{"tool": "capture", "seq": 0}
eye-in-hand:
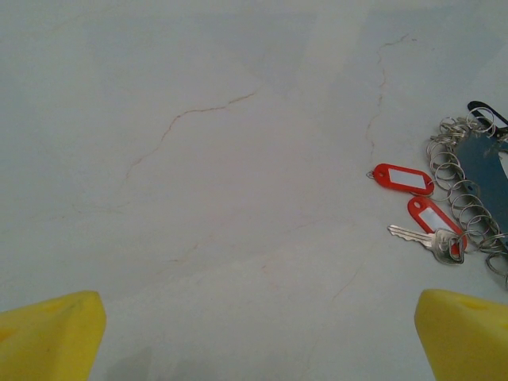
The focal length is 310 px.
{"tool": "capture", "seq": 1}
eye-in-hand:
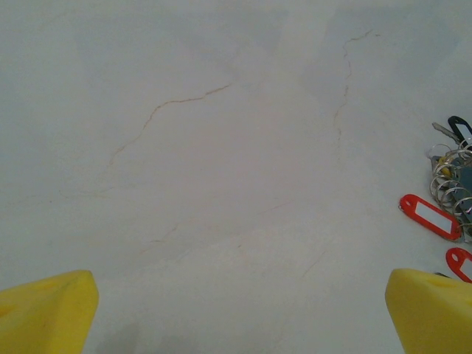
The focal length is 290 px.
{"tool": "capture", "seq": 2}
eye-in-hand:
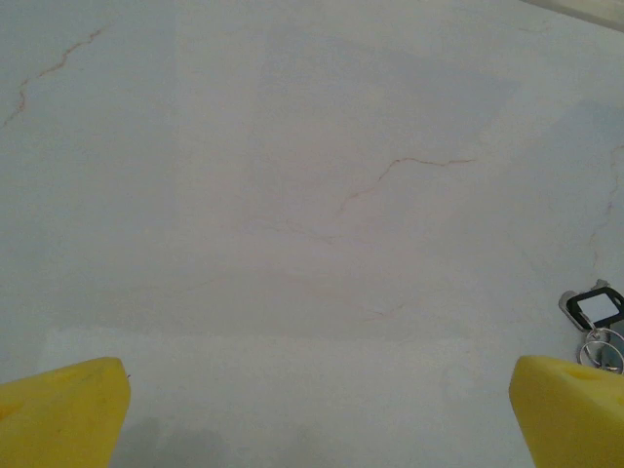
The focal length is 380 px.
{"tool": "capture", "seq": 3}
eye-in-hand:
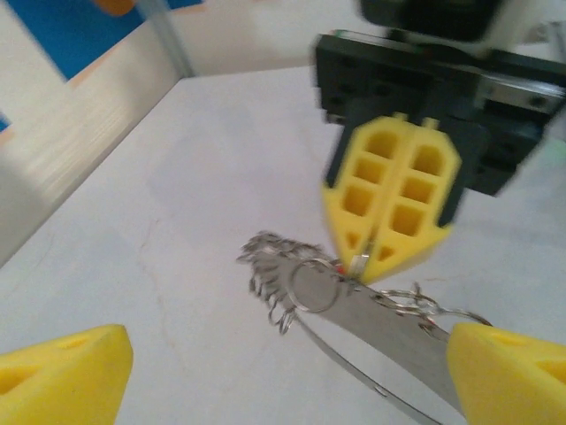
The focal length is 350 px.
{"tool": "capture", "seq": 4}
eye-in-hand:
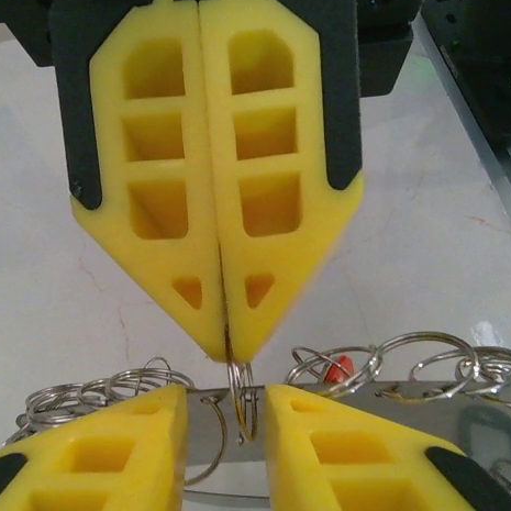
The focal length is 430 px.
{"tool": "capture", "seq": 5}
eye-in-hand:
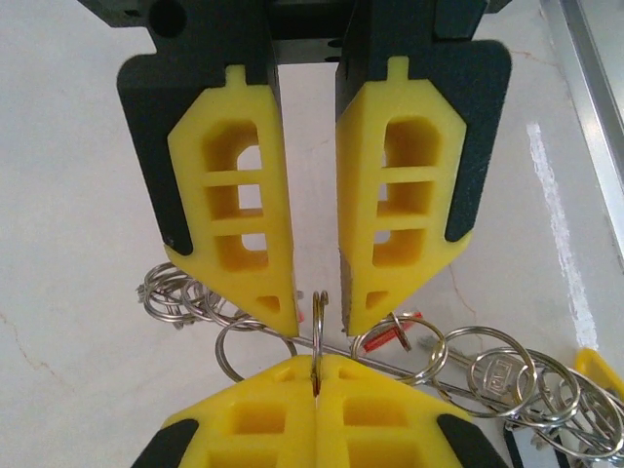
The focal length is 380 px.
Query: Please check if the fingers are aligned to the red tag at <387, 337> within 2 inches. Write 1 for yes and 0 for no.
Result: 0
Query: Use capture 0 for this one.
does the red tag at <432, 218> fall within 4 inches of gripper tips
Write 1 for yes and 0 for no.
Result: 0
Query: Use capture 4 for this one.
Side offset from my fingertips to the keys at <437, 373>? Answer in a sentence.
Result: The side-to-side move that centers the gripper on the keys at <437, 373> is 4.0 inches to the right.
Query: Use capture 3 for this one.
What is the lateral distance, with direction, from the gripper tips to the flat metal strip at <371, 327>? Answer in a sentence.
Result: The off-center distance of the flat metal strip at <371, 327> from the gripper centerline is 1.3 inches to the right.
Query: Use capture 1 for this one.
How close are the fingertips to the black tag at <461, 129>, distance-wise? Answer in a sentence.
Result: Measured at the fingertips, my distance to the black tag at <461, 129> is 12.3 inches.
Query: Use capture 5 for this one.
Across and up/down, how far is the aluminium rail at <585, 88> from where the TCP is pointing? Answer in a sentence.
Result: Aiming the tool tip at the aluminium rail at <585, 88> without moving forward requires 5.7 inches to the right and 2.1 inches up.
